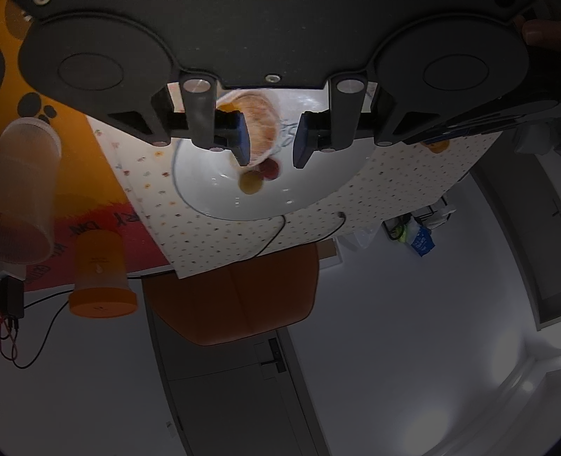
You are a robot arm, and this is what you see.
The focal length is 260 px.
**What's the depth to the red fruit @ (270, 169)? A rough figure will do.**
About 28 centimeters.

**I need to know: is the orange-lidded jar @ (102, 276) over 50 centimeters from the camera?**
No.

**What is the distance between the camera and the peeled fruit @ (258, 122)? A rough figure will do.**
It's roughly 21 centimeters from the lens.

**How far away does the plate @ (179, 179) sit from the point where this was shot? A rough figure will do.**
22 centimeters, roughly.

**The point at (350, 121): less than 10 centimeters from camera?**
Yes.

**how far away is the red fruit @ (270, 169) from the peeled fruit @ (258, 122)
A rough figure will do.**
Around 8 centimeters.

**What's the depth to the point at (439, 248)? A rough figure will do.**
That's 201 centimeters.

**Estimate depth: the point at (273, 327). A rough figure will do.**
Somewhere near 71 centimeters.

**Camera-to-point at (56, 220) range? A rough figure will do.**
Somewhere near 26 centimeters.

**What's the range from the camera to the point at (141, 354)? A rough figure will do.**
Somewhere near 125 centimeters.

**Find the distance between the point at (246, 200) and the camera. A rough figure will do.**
The camera is 31 centimeters from the point at (246, 200).

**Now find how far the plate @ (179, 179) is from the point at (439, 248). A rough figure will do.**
Approximately 240 centimeters.

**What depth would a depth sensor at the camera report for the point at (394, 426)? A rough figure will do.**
Around 132 centimeters.

